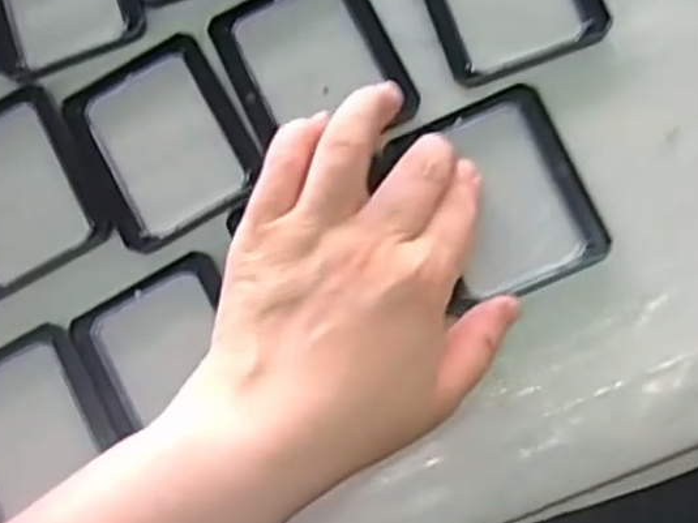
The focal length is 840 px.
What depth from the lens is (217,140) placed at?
0.36 metres

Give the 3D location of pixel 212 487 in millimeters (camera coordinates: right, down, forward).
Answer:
(-41, 67, 246)

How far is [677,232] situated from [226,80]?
0.20m

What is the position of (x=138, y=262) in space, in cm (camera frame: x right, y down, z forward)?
(-8.7, 0.1, 34.9)

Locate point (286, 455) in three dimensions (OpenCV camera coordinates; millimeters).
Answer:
(-19, 60, 254)

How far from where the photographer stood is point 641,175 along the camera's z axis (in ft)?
1.08

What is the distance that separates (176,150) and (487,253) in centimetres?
13.7

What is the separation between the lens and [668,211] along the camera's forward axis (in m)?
0.33

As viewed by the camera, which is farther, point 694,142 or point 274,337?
point 694,142

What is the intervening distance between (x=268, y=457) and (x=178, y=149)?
0.512ft

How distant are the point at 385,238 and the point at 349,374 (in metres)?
0.05

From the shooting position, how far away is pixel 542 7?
1.149 ft

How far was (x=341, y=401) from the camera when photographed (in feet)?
0.86

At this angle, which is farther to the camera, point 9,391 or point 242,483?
point 9,391

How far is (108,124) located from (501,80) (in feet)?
0.55

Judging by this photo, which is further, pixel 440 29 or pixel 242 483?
pixel 440 29

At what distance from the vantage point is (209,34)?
1.187 feet

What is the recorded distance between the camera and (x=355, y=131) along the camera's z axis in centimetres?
28.1

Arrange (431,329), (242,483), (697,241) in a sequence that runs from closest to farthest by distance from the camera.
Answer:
(242,483), (431,329), (697,241)

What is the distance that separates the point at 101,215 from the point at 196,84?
0.07 meters

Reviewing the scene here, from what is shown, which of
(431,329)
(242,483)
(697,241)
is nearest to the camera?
(242,483)

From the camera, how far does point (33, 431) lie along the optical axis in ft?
1.11

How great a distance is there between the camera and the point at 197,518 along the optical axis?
24.8 centimetres
